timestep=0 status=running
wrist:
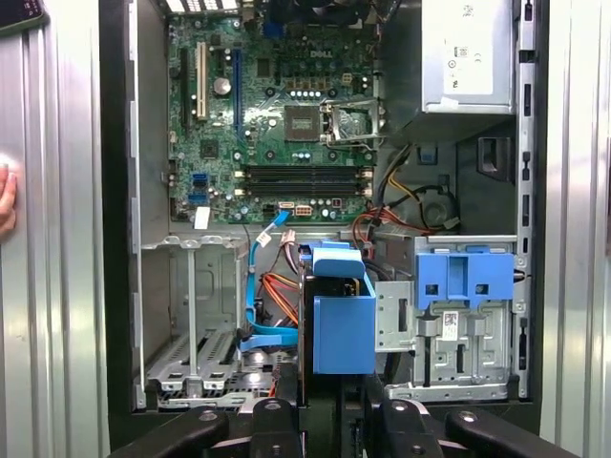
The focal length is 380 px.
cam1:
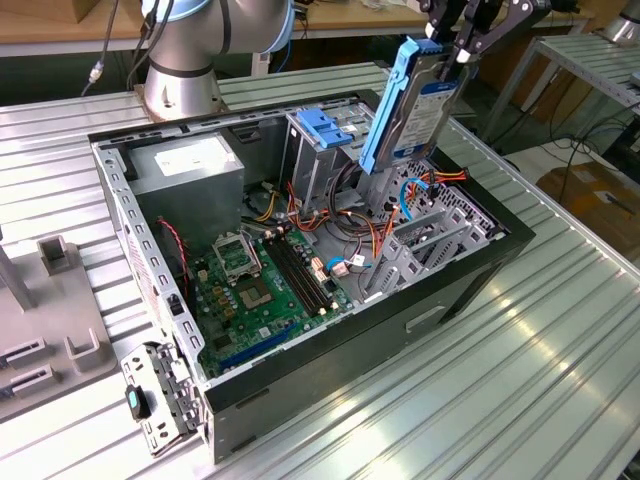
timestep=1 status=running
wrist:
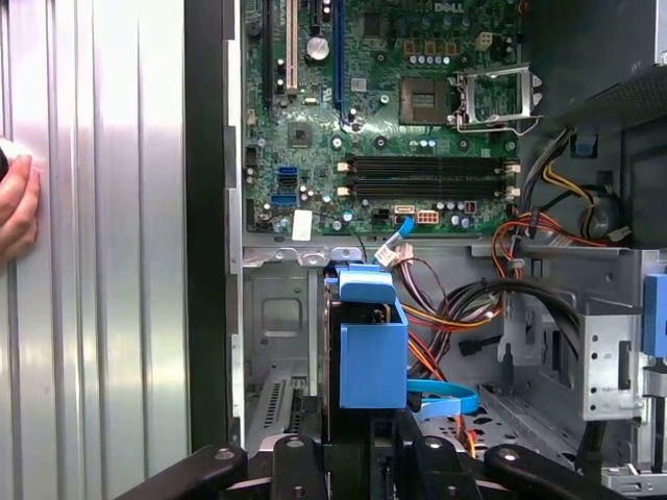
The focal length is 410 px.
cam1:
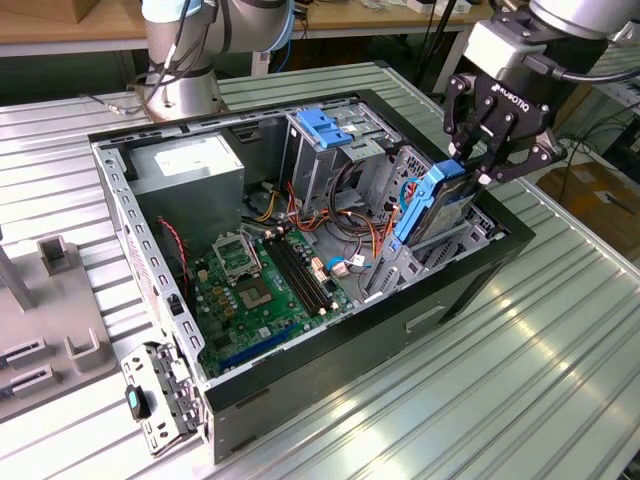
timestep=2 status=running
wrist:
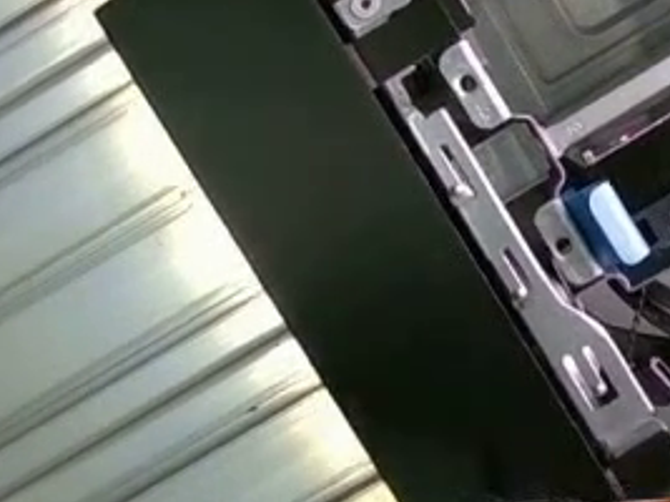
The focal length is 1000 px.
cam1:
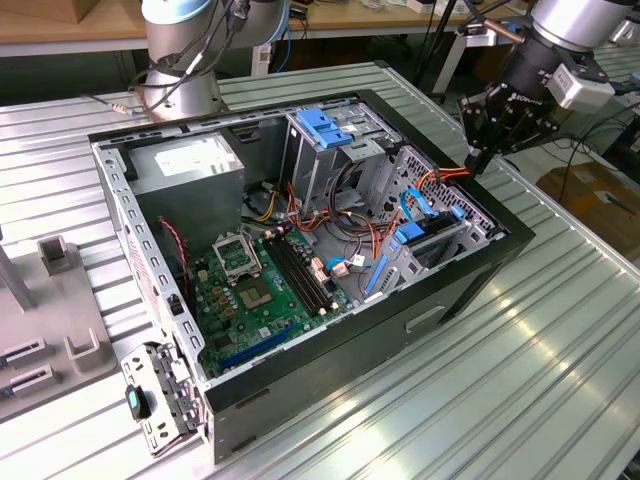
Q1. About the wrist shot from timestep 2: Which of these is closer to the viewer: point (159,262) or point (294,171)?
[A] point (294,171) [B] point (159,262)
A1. A

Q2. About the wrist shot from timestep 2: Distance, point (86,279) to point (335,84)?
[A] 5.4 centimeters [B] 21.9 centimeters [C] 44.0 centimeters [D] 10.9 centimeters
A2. B

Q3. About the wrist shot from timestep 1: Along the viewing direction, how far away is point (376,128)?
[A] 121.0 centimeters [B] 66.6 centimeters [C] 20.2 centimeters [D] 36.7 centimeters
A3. D

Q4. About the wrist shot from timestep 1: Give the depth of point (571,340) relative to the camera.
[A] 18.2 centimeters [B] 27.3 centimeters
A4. B

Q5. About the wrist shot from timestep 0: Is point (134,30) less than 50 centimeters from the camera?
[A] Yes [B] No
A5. A

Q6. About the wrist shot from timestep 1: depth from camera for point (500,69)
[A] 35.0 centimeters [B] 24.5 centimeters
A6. A

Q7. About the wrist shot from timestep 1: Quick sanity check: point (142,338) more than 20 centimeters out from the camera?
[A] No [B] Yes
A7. B

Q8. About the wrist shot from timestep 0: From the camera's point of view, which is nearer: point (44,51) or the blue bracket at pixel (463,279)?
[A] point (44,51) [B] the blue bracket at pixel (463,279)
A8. B

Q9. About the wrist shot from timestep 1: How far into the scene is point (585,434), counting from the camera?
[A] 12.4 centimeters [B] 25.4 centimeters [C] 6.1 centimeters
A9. B

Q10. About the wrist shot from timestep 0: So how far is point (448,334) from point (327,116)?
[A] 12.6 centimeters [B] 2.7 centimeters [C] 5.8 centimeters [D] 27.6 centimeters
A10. D

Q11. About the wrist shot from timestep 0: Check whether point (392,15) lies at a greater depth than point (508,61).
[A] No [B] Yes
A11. B

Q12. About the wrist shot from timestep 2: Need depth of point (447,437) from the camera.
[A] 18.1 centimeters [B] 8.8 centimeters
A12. A

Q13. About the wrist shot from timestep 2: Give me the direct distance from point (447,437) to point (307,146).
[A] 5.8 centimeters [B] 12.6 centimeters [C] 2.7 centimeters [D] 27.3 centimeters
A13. A

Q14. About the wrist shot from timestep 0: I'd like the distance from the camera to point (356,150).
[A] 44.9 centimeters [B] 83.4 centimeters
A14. A

